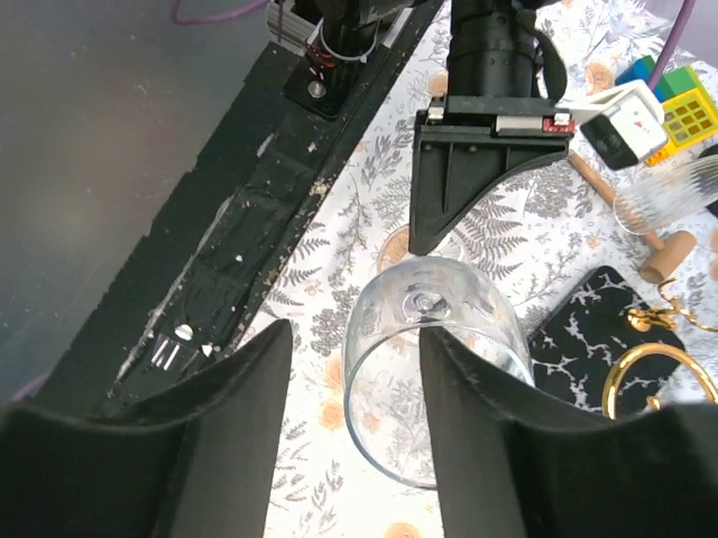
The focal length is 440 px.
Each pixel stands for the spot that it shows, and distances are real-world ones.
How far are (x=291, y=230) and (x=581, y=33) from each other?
479mm

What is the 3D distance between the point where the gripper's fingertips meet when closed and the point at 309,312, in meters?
0.311

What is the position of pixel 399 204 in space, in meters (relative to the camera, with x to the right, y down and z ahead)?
(0.045, -0.078, 0.495)

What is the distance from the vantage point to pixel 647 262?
0.514m

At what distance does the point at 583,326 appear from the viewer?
1.574 ft

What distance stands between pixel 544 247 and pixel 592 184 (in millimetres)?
106

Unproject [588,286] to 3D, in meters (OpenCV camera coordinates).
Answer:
(0.256, 0.014, 0.491)

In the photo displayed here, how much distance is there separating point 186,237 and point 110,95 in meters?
0.180

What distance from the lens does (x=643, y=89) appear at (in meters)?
0.274

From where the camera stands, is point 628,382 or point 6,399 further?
point 628,382

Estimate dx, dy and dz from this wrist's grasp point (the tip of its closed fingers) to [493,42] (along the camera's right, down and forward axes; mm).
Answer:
(87, -168, 131)

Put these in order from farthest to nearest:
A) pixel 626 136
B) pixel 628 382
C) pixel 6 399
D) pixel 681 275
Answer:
pixel 681 275 > pixel 628 382 > pixel 6 399 > pixel 626 136

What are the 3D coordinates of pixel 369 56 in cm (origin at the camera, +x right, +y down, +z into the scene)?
(1.2, -25.7, 51.9)

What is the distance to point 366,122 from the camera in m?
0.512

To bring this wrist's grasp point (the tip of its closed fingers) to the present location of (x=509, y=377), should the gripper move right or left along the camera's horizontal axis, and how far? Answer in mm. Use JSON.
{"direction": "right", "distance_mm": 34}

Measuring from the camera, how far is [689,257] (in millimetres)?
543

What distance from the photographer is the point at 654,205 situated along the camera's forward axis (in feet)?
1.695

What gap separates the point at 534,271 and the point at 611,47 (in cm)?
34.6

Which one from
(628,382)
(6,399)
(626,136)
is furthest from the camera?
(628,382)

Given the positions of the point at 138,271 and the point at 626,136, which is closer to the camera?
the point at 626,136

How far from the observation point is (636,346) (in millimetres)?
472

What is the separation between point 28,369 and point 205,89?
335mm

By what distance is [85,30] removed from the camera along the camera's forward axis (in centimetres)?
48.1

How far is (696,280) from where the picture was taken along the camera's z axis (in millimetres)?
537

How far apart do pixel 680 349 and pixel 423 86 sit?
1.394 feet

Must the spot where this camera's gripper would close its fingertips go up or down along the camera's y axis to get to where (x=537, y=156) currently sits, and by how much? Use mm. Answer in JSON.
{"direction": "up", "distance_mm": 96}

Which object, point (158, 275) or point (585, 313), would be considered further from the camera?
point (585, 313)
